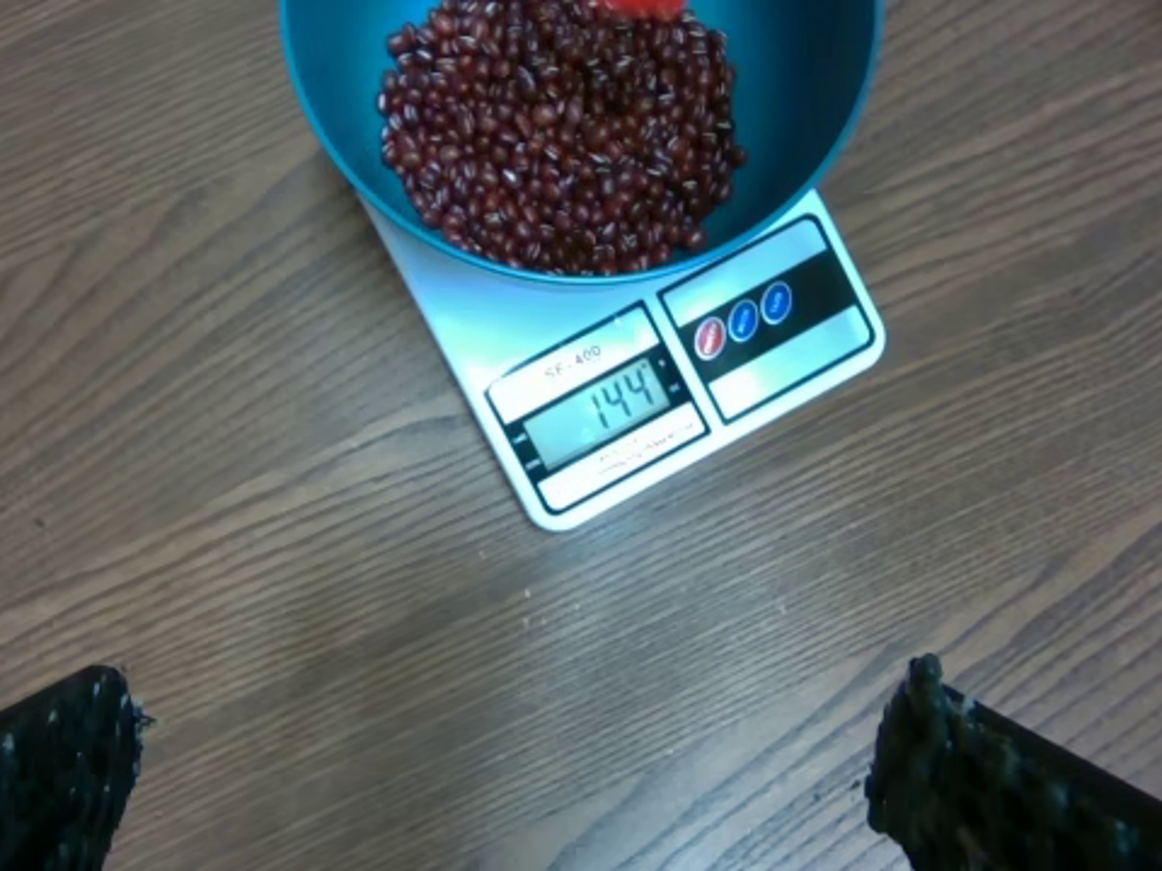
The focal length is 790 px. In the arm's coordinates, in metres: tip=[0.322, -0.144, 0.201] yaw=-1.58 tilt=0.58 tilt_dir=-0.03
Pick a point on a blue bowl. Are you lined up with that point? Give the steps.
Blue bowl: at (800, 39)
Where the gripper would land: (512, 591)
Gap right in the image ≈ 0.092 m
Gap up in the image ≈ 0.183 m
Image right, in the arm's axes = (cos(yaw), sin(yaw)) = (cos(-1.58), sin(-1.58)) = (-0.009, -1.000)
Image up, in the arm's axes = (-sin(yaw), cos(yaw)) = (1.000, -0.009)
Move = gap right * image right + gap up * image up = 0.092 * (-0.009, -1.000) + 0.183 * (1.000, -0.009) = (0.182, -0.094) m
Target = tip + move = (0.322, -0.144) + (0.182, -0.094) = (0.504, -0.238) m
Distance to move = sqrt(0.182^2 + (-0.094)^2) = 0.205 m
Lined up (within 0.02 m)? 0.205 >= 0.02, so no
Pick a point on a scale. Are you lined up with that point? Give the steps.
Scale: at (623, 376)
Where the gripper would land: (512, 591)
Gap right in the image ≈ 0.040 m
Gap up in the image ≈ 0.080 m
Image right, in the arm's axes = (cos(yaw), sin(yaw)) = (cos(-1.58), sin(-1.58)) = (-0.009, -1.000)
Image up, in the arm's axes = (-sin(yaw), cos(yaw)) = (1.000, -0.009)
Move = gap right * image right + gap up * image up = 0.040 * (-0.009, -1.000) + 0.080 * (1.000, -0.009) = (0.080, -0.041) m
Target = tip + move = (0.322, -0.144) + (0.080, -0.041) = (0.402, -0.185) m
Distance to move = sqrt(0.080^2 + (-0.041)^2) = 0.090 m
Lined up (within 0.02 m)? 0.090 >= 0.02, so no
